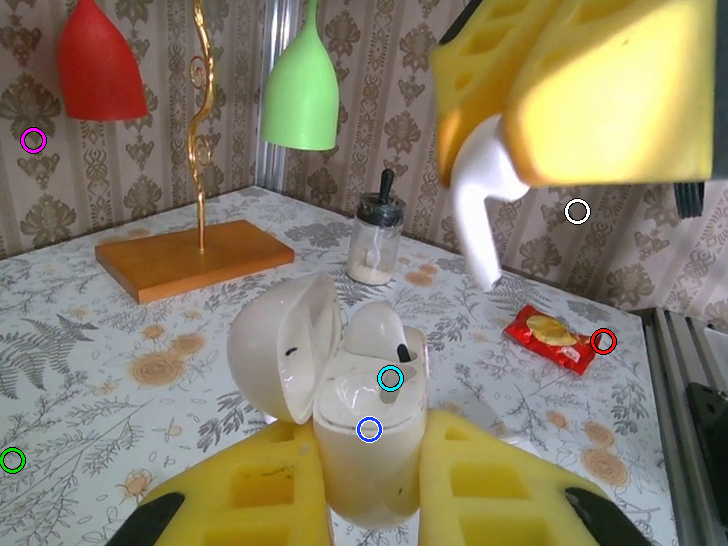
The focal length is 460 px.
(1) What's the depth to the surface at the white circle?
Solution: About 69.7 cm
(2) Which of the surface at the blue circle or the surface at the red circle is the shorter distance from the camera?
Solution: The surface at the blue circle
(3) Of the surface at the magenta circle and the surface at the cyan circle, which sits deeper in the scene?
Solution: The surface at the magenta circle
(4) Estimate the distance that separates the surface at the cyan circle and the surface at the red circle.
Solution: About 58.2 cm
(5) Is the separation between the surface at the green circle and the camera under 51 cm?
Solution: Yes
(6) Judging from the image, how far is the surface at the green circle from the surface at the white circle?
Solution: About 72.5 cm
